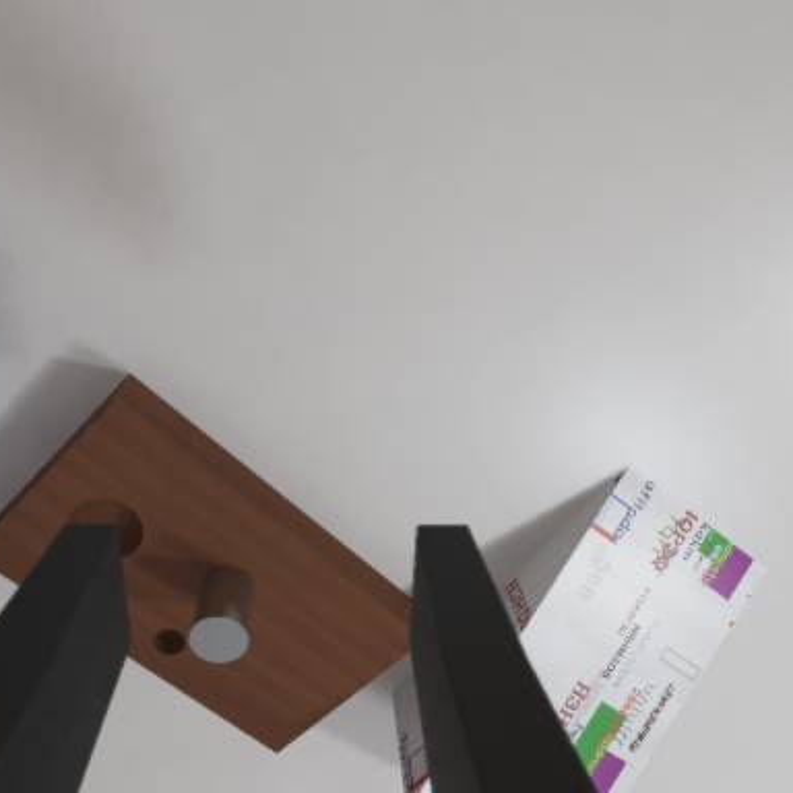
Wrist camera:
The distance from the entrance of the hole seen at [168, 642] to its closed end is 5 millimetres.
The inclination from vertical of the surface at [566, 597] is 68°.
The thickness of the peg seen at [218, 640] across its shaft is 14 millimetres.
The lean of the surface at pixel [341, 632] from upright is 90°.
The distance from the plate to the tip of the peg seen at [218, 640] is 19 millimetres.
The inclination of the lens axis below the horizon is 65°.
